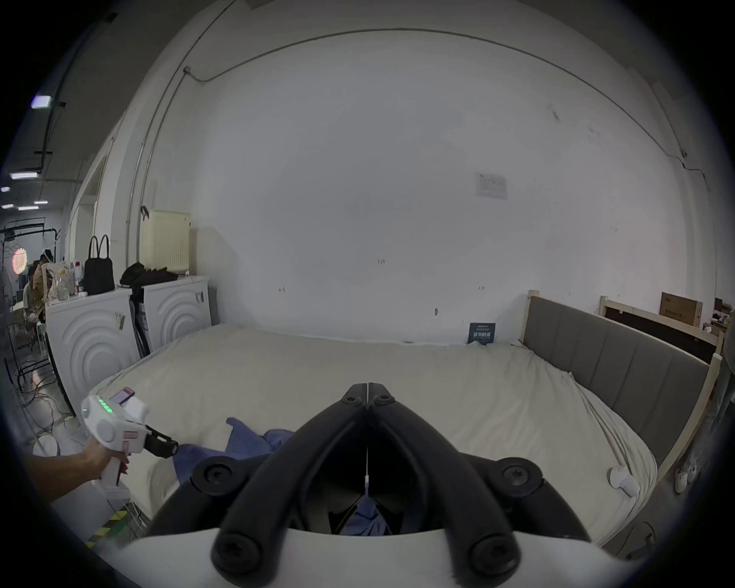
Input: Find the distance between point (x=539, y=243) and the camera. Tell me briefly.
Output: The distance between the lens and point (x=539, y=243) is 1.10 metres.
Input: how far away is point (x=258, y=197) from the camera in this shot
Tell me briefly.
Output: The range from the camera to point (x=258, y=197) is 1.32 metres.
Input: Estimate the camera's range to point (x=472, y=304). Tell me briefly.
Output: Point (x=472, y=304) is at a depth of 1.22 metres.
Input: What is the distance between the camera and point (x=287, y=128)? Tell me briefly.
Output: Relative to the camera, point (x=287, y=128) sits at a depth of 1.22 metres.
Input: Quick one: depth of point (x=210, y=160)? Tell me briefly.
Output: The distance from the camera to point (x=210, y=160) is 1.34 metres.
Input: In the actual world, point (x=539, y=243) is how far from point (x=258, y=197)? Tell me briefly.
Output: distance from point (x=539, y=243) to point (x=258, y=197) is roughly 1.94 metres
